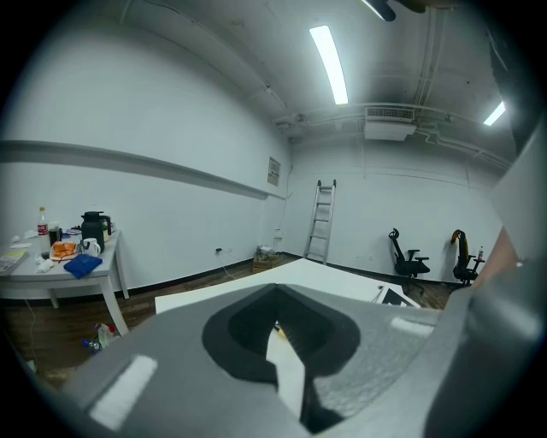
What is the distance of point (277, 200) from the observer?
2.902 meters

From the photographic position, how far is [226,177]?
1.713 m

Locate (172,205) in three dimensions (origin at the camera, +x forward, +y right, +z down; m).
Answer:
(1.253, -1.176, -0.154)

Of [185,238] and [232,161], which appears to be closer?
[185,238]

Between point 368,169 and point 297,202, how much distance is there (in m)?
1.694

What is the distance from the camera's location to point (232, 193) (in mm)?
1965

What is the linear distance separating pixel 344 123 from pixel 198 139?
2.739 m

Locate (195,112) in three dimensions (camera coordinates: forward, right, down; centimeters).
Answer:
(116.5, -97.3, -131.0)

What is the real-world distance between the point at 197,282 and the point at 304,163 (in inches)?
122.85

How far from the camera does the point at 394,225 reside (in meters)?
1.901

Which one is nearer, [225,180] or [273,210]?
[225,180]

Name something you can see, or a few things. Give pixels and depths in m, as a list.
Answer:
- ladder [323,218]: 2.612 m

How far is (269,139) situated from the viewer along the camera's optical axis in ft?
7.803

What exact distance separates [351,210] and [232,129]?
100.15 inches

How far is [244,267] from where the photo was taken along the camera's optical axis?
6.958 ft

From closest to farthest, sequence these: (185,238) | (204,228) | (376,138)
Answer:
1. (185,238)
2. (204,228)
3. (376,138)

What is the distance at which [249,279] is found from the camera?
1.849ft

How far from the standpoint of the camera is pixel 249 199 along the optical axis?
2256 mm
